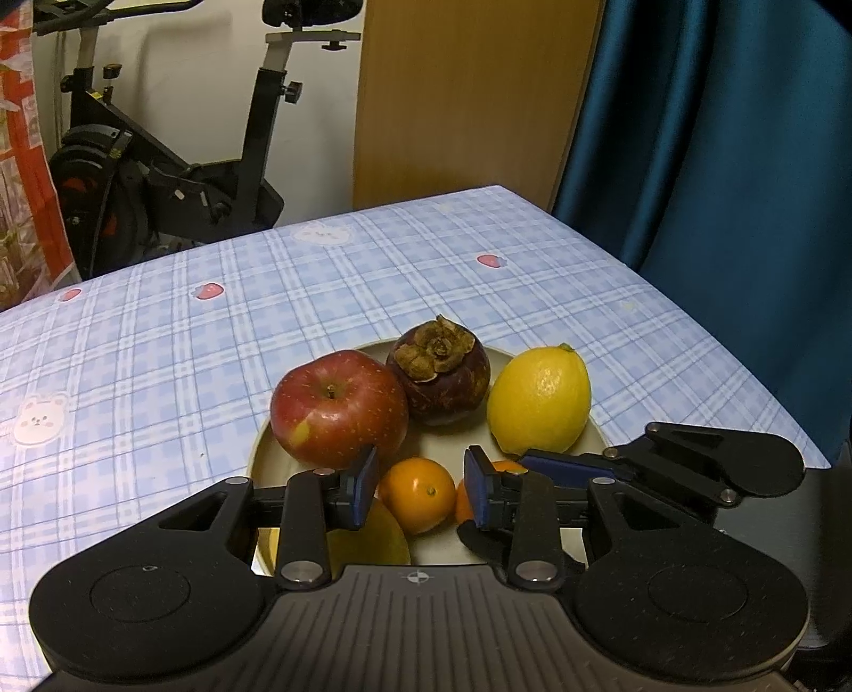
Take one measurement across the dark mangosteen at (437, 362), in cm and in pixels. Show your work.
Real size ≈ 5.2 cm
Edge pixels: (418, 325), (464, 414)
Apparent size = √((464 − 418)² + (414 − 325)²) = 100 px
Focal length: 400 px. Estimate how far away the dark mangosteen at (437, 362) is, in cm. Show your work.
Distance = focal length × real size ÷ apparent size = 400 × 5.2 ÷ 100 = 20.8 cm
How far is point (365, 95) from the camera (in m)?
0.446
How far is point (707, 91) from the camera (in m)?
0.266
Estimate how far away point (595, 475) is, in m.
0.157
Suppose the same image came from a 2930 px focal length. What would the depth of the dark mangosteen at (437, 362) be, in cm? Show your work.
Distance = focal length × real size ÷ apparent size = 2930 × 5.2 ÷ 100 = 152.4 cm
